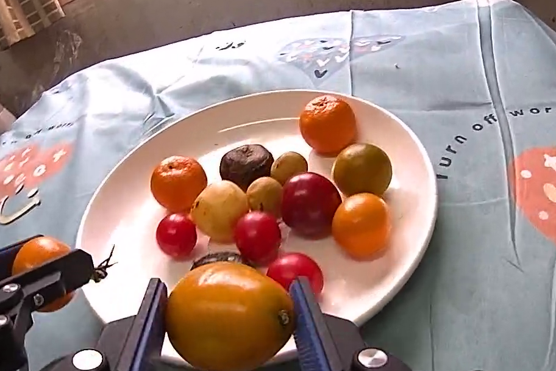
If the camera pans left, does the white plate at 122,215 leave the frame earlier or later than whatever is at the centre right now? Later.
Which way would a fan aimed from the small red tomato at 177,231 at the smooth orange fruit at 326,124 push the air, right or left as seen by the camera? Right.
